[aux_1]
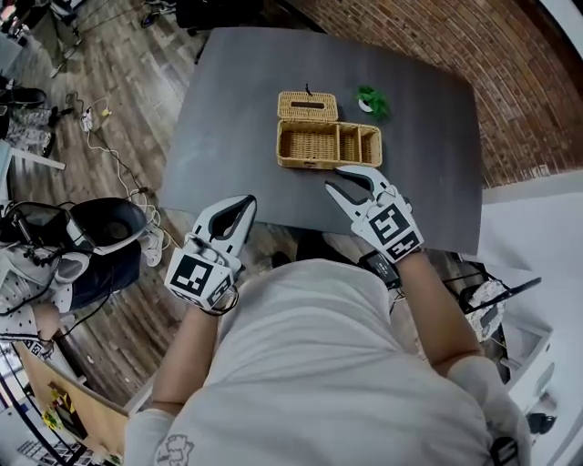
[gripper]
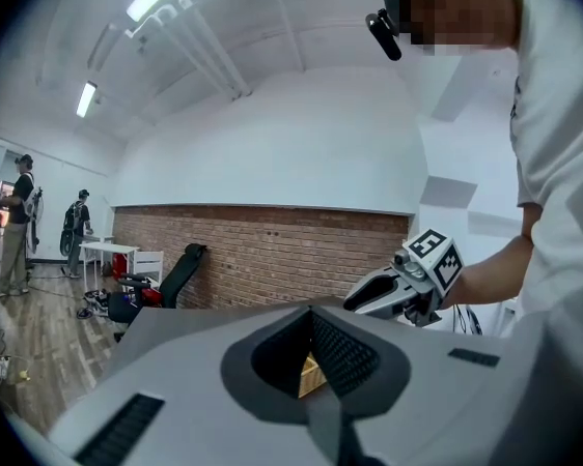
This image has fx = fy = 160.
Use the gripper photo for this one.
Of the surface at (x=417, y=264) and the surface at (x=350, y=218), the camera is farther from the surface at (x=350, y=218).
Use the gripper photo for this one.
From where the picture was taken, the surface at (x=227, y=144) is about 145 centimeters away.
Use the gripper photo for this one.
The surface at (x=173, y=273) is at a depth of 140 centimeters.
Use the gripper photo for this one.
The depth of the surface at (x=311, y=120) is 121 centimeters.
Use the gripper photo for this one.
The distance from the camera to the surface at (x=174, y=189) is 165 centimeters.
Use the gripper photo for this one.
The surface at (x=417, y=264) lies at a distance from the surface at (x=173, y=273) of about 188 centimeters.
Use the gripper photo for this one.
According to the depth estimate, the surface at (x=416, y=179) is 91 centimeters from the camera.
